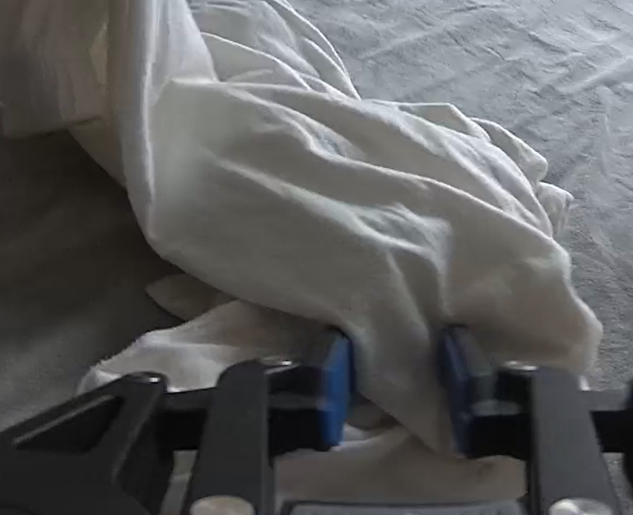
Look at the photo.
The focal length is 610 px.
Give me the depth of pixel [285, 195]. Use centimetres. The depth is 14.1cm.
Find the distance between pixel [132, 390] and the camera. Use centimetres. Depth: 9.1cm.
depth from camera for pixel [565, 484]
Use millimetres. Roughly 64mm.
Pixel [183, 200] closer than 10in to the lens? yes
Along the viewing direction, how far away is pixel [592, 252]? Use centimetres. About 23.0cm.
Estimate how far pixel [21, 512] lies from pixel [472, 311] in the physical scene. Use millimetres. About 109mm, straight-line.
